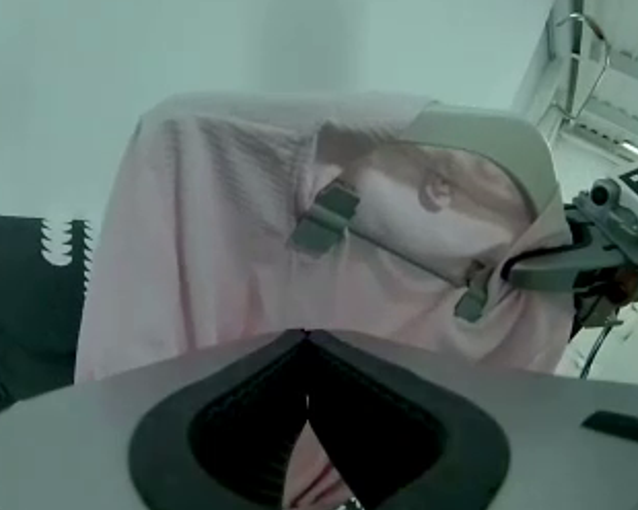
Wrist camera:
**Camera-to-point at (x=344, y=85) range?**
Roughly 63 cm

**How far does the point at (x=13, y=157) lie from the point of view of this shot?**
Roughly 30 cm

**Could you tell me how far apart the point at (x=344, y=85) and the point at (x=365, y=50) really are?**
Roughly 10 cm

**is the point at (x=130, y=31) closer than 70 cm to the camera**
Yes

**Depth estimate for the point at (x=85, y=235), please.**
Roughly 42 cm

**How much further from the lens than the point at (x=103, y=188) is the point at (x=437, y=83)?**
Roughly 46 cm

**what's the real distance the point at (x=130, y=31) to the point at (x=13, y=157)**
Roughly 24 cm

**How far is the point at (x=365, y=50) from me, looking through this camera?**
Roughly 60 cm

